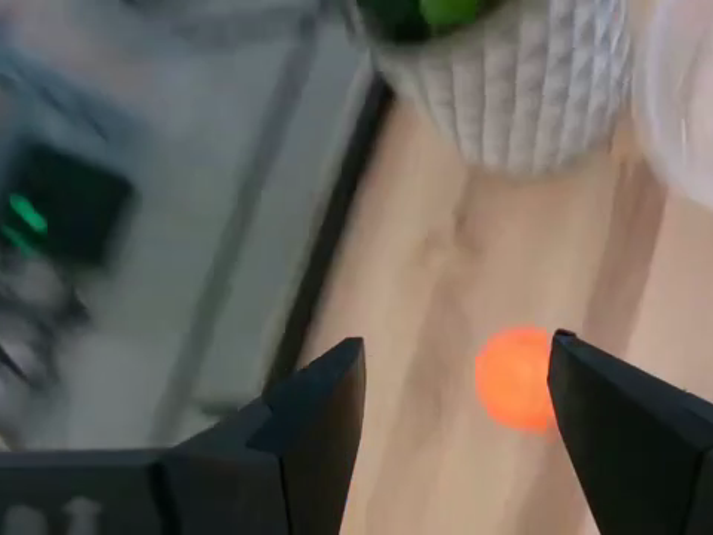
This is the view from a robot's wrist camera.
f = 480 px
(1) how much distance between gripper fingers and the orange ball
Solution: 149mm.
